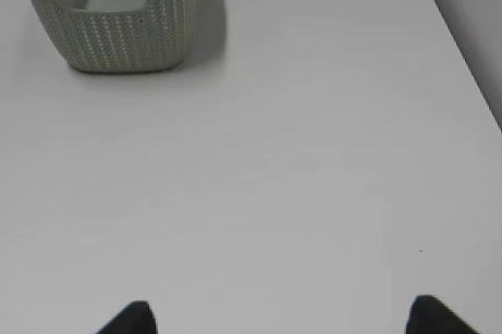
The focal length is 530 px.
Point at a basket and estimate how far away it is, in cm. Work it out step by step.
Position in the image: (108, 31)
Edges: (46, 30), (193, 30)
Apparent size = 193 - 46 = 147 px
Actual size: about 13.1 cm
Distance from the camera = focal length * actual size / apparent size = 530 * 13.1 / 147 = 47.2 cm
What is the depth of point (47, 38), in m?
0.56
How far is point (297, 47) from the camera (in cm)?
56.6
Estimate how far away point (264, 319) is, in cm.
37.1
